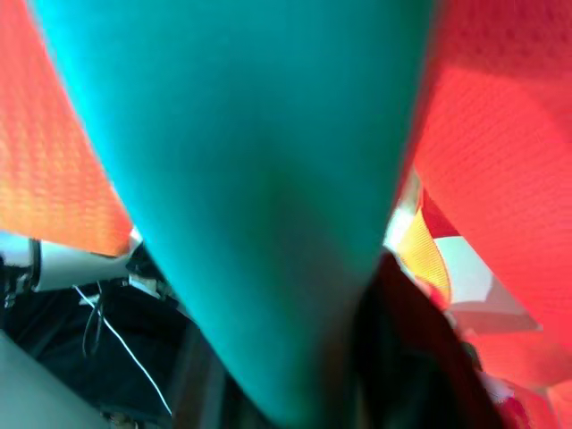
The teal strap seen at (260, 179) is how far from the camera? Answer in a sentence. Its depth is about 5.4 centimeters.
Pixel (428, 306) is how far from the teal strap seen at (260, 179)? Tell me briefly. Estimated: 4.1 centimeters.
Need depth of pixel (253, 405) from the camera. Tell me briefly. About 5.9 centimeters.
